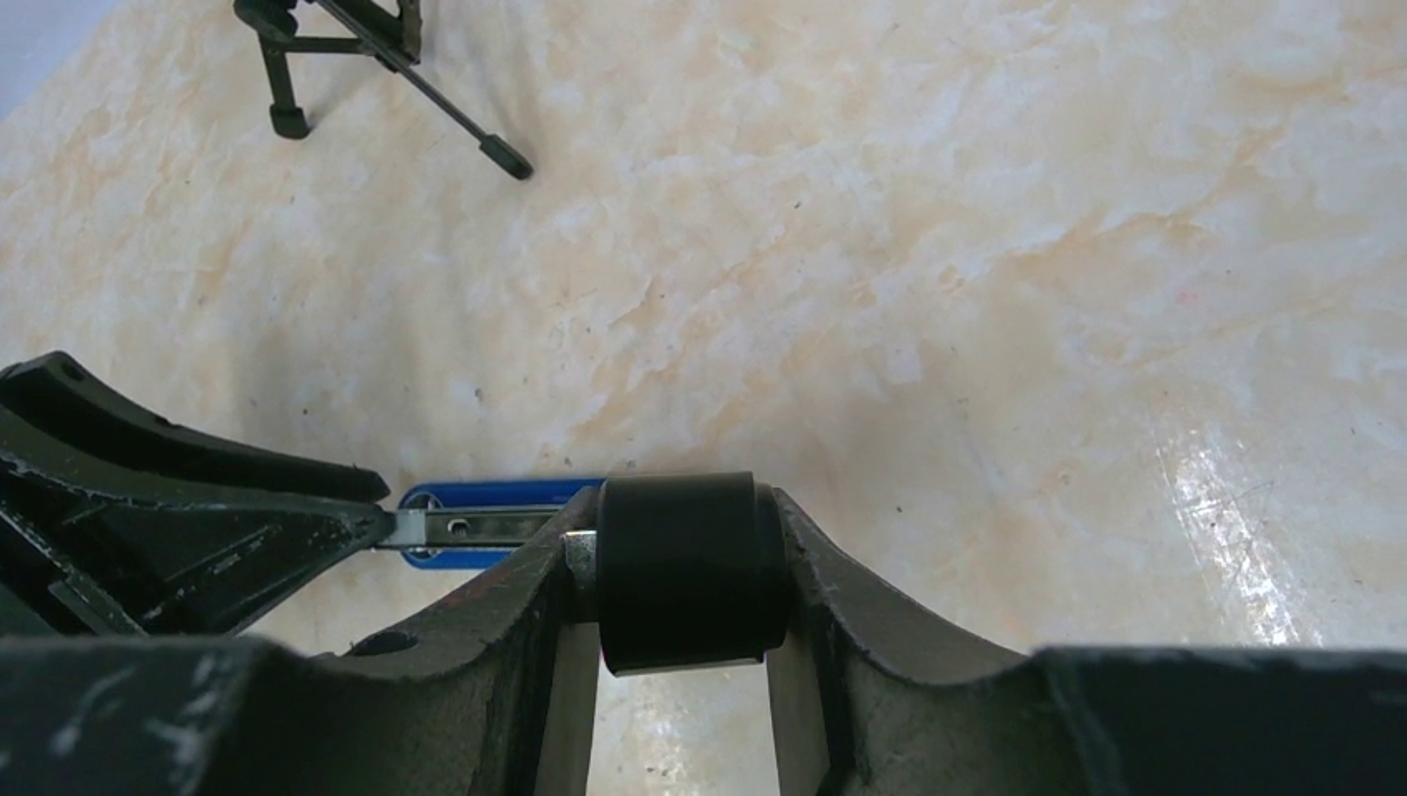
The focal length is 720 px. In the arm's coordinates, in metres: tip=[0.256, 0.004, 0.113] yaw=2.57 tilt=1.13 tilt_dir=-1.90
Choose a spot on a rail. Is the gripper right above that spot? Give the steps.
Rail: at (483, 524)
Spot straight below the gripper: (684, 501)
Error right in the picture ~ -0.135 m
Error up in the picture ~ 0.000 m
Picture right, in the arm's axes = (cos(yaw), sin(yaw)) = (cos(2.57), sin(2.57)) = (-0.841, 0.541)
Picture up, in the arm's axes = (-sin(yaw), cos(yaw)) = (-0.541, -0.841)
Move = error right * picture right + error up * picture up = -0.135 * (-0.841, 0.541) + 0.000 * (-0.541, -0.841) = (0.114, -0.073) m
Target = tip + move = (0.256, 0.004) + (0.114, -0.073) = (0.370, -0.069) m
Distance to move = sqrt(0.114**2 + (-0.073)**2) = 0.135 m
Lined up (within 0.02 m)? 0.135 >= 0.02, so no
